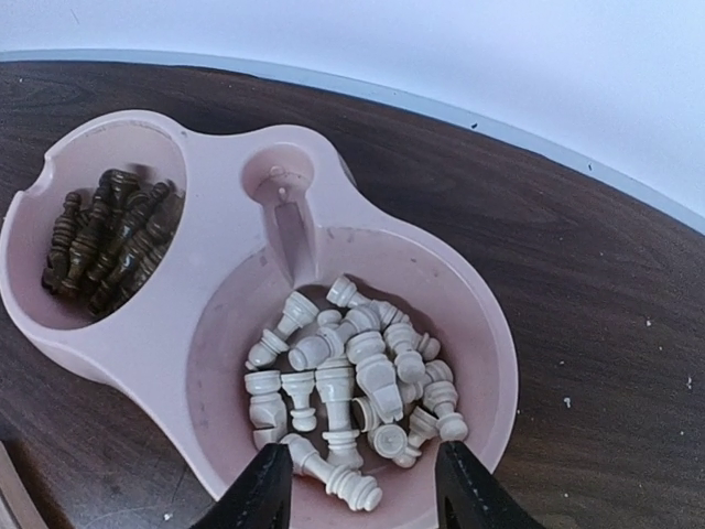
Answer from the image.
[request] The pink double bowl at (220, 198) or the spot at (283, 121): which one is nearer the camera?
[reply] It looks like the pink double bowl at (220, 198) is nearer.
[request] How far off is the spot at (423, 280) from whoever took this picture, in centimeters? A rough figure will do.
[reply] Its depth is about 16 cm.
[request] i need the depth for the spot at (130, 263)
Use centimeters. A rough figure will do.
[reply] Estimated at 18 cm.
